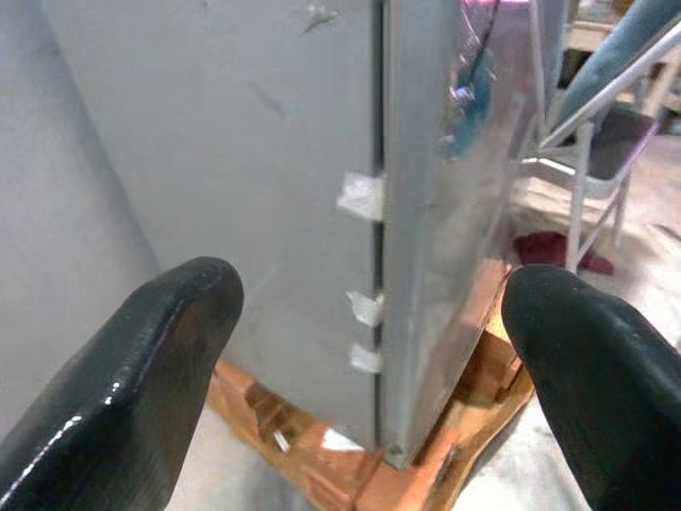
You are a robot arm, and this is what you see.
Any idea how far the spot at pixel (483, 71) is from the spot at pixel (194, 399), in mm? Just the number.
297
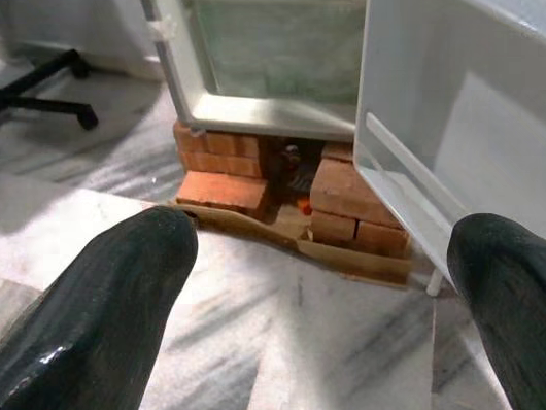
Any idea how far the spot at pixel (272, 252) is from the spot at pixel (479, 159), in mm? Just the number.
532
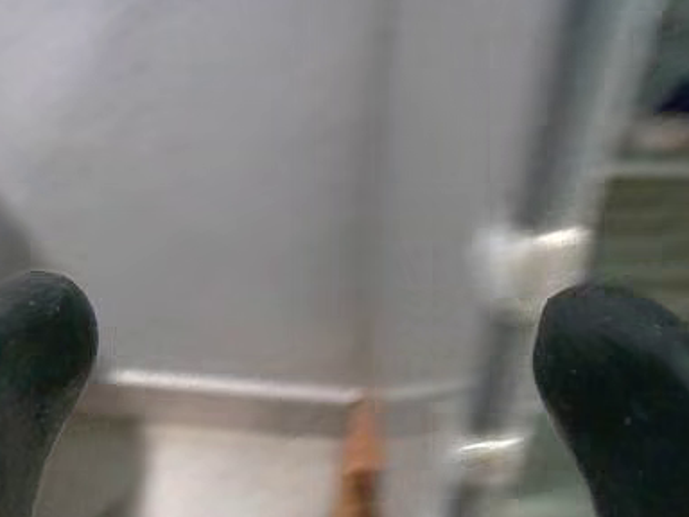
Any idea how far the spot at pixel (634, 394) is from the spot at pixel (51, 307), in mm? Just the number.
67
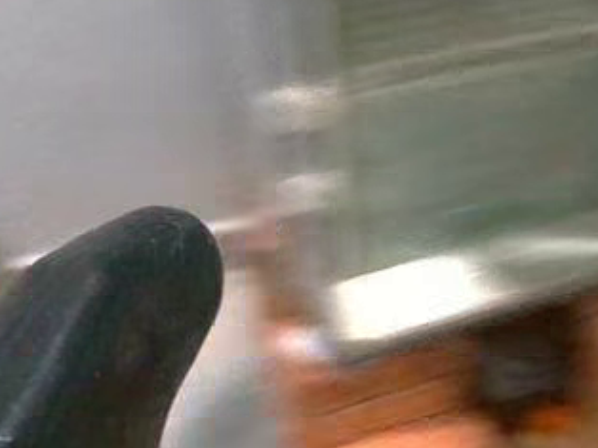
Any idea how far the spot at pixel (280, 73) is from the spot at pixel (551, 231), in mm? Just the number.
443
